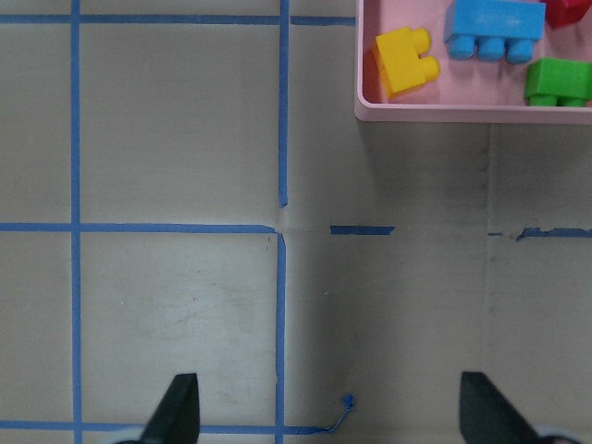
Prompt: Please find the distance between the green block and the gripper's fingertips. Use centimeters. Roughly is fine.
Response: 45 cm.

